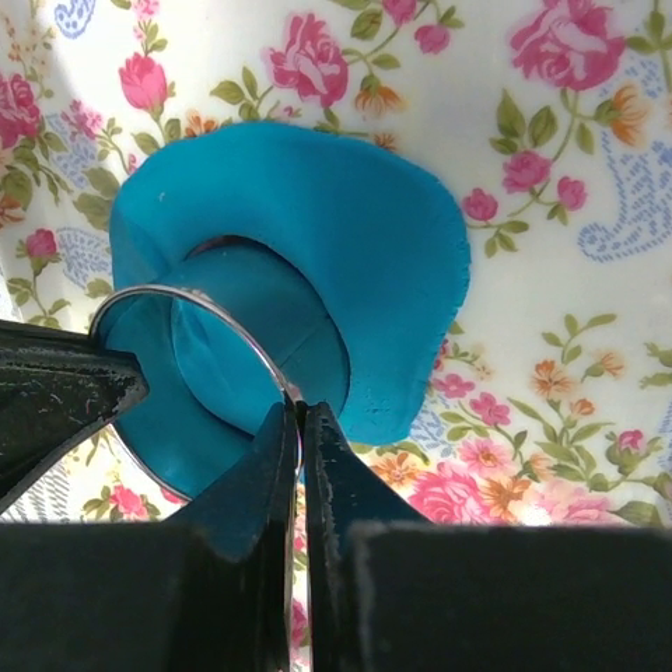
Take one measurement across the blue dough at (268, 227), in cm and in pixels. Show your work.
Real size ≈ 9.0 cm
Endpoints: (154, 154), (441, 338)
Apparent size = √((441 − 154)² + (338 − 154)²) = 341 px
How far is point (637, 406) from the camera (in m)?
0.137
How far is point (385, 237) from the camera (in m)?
0.140
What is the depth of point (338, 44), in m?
0.131
